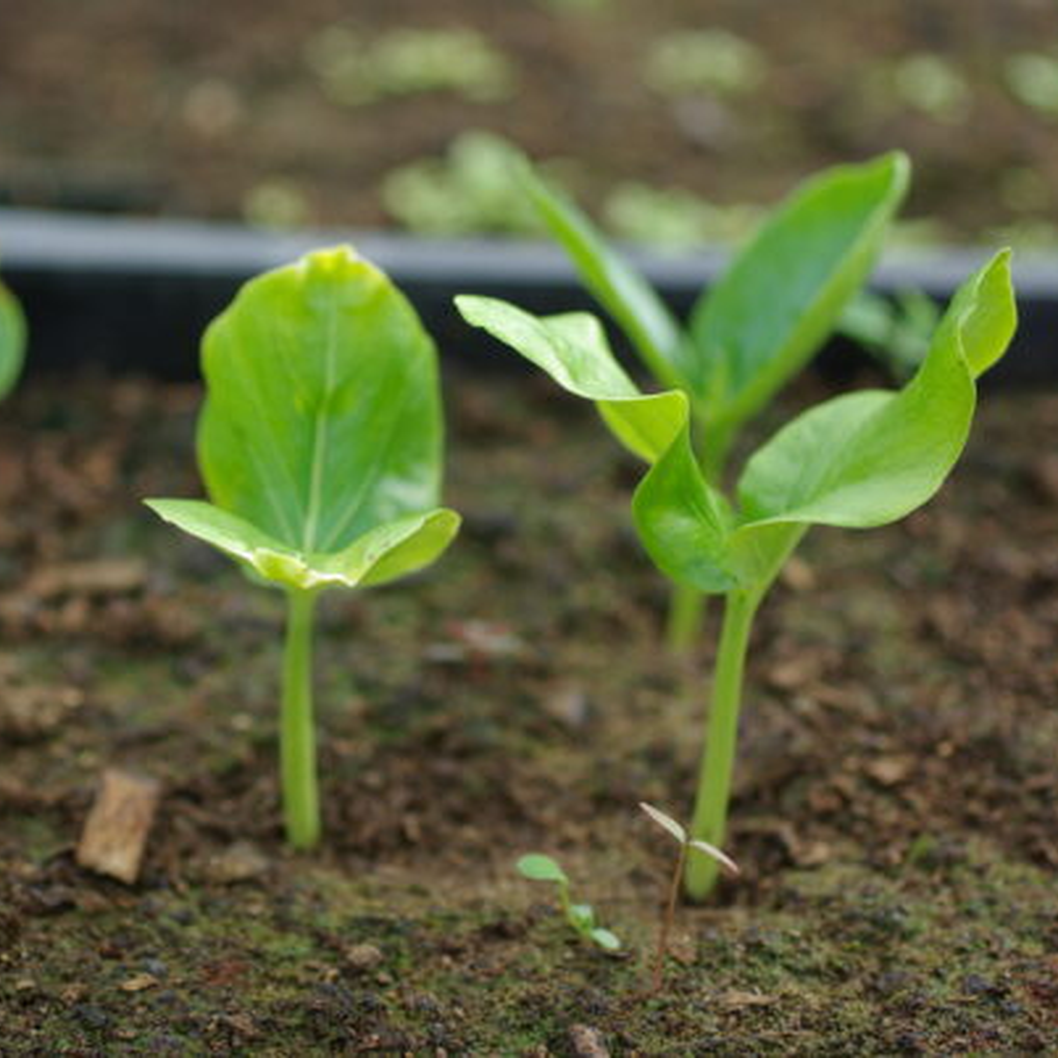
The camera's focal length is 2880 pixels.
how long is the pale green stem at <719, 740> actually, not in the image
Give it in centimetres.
2.9 cm

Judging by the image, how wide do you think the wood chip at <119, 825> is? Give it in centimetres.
0.6 cm

